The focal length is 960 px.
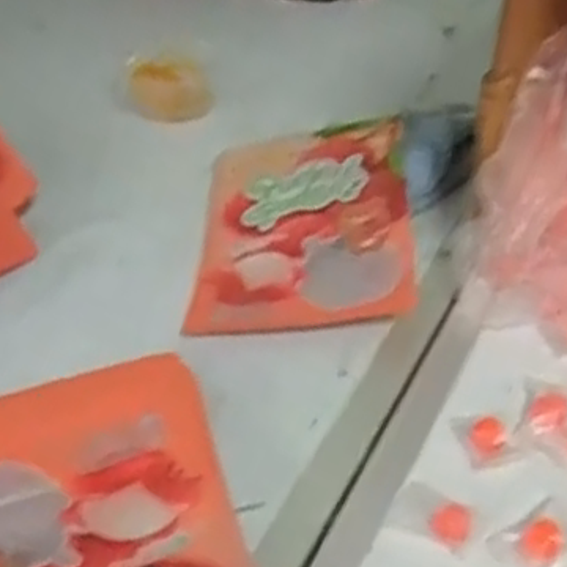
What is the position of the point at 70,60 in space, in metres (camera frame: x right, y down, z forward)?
(-0.294, -0.307, 1.363)

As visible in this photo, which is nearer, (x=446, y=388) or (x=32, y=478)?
(x=32, y=478)

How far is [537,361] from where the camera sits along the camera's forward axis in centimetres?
60.1

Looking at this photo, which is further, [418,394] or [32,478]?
[418,394]

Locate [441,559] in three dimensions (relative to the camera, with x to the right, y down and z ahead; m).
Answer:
(0.085, 0.148, 0.505)

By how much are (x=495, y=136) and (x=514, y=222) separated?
67 mm

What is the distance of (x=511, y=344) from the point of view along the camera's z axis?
616 millimetres

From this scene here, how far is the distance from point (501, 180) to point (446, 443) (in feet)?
0.587

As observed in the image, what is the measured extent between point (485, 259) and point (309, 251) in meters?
0.134

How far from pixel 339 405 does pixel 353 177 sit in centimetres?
20.2

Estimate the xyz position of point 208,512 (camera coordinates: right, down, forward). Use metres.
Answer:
(-0.040, 0.125, 0.518)

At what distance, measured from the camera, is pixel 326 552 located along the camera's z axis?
516 millimetres

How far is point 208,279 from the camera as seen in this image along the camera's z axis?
2.291 feet

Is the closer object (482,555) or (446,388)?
(482,555)

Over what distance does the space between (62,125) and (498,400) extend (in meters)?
0.963

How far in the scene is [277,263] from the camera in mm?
693

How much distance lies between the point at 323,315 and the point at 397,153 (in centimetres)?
15.8

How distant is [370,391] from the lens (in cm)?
60.6

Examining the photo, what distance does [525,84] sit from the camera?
2.016 feet

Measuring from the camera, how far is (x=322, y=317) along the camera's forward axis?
2.150ft

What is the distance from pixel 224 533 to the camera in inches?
20.02
